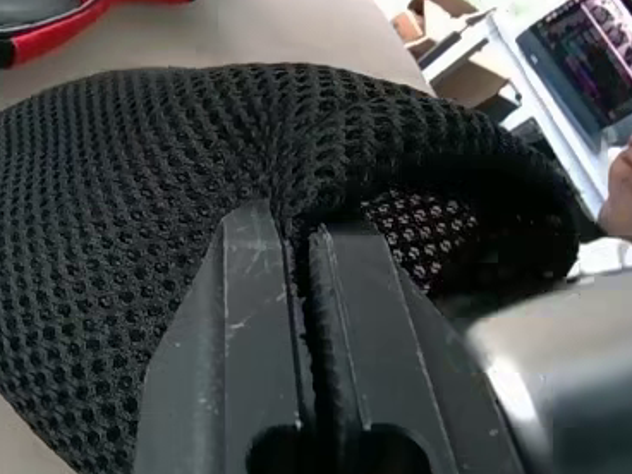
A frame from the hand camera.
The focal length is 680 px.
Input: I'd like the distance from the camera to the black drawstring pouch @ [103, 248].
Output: 120 millimeters
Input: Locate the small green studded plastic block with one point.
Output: I don't see any small green studded plastic block in this image.
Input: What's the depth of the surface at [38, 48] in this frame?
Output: 262 millimeters
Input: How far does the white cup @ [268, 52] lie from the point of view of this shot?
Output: I'd need a view that shows the white cup, and this one doesn't.
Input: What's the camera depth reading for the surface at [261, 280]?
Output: 73 millimeters
